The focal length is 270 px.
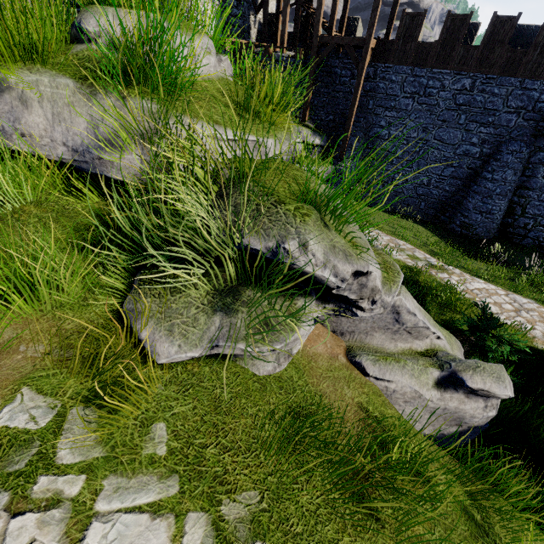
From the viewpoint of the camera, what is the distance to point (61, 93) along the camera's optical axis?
98.8 inches

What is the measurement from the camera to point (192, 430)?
183cm

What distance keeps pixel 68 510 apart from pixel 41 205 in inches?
101

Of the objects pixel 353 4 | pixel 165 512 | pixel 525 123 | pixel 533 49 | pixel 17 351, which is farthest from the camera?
pixel 353 4

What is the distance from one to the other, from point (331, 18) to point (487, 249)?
52.2ft

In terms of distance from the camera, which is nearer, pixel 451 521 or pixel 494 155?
pixel 451 521

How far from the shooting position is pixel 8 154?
251 cm

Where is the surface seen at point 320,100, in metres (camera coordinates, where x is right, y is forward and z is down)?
(3.12, 17.34, -10.92)

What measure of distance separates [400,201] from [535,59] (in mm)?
8453

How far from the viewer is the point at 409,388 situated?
318 cm

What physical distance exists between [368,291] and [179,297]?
1.56 m

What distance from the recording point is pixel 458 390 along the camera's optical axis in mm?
3201

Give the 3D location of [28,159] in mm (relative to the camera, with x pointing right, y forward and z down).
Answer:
(-2389, 2668, -1105)

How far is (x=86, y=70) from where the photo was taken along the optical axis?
8.89ft

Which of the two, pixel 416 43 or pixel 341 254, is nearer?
pixel 341 254

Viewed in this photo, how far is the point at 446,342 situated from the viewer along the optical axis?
3855mm

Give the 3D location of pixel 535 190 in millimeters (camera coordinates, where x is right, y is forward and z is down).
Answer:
(14221, 14656, -4374)

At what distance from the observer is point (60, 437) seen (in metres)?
1.49

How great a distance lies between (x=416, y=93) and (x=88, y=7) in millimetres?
17322

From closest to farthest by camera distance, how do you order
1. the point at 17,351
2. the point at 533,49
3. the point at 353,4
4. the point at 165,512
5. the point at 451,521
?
the point at 165,512 → the point at 17,351 → the point at 451,521 → the point at 533,49 → the point at 353,4

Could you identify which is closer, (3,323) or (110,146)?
(3,323)

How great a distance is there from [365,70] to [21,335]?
64.9 feet

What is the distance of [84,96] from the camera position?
8.45 ft
